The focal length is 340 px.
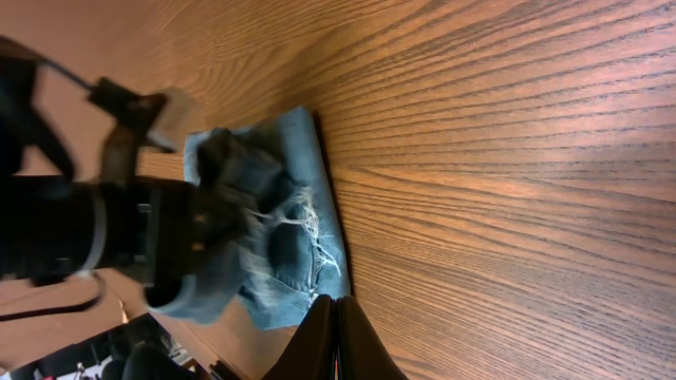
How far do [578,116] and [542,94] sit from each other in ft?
0.074

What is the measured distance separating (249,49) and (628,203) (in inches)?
14.25

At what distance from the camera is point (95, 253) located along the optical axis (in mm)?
200

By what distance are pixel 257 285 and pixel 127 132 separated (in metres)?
0.200

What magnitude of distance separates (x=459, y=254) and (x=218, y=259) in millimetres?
199

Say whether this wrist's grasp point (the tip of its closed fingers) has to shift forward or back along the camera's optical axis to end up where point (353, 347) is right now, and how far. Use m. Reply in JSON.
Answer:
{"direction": "back", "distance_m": 0.031}

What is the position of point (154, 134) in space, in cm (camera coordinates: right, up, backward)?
(-12.5, 3.7, -23.6)

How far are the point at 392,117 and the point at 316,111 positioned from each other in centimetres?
8.7

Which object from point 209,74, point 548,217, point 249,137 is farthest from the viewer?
point 209,74

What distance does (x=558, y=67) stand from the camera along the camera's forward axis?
0.188 meters

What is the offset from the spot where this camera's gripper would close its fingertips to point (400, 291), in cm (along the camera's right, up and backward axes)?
(5.7, -5.4, -19.9)

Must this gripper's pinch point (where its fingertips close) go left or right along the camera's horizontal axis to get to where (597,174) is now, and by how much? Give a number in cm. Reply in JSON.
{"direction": "right", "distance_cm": 14.2}

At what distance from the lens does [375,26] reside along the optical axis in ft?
0.867

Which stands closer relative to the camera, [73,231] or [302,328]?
[302,328]

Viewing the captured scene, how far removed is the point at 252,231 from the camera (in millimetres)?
333

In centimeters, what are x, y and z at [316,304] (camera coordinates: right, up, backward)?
(-0.5, -2.8, -8.4)

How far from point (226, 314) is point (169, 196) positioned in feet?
1.299

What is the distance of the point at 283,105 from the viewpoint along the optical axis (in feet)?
1.173

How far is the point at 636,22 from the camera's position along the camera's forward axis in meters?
0.164

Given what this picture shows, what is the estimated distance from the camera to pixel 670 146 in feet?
0.535

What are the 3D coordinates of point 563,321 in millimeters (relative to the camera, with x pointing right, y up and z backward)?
(140, -82, -209)

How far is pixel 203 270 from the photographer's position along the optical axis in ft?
0.929

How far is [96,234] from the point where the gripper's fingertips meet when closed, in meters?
0.174

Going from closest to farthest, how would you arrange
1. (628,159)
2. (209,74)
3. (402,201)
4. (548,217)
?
(628,159)
(548,217)
(402,201)
(209,74)

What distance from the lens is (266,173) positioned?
328mm

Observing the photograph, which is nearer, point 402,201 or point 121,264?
point 121,264

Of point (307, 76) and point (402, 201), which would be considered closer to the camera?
point (402, 201)
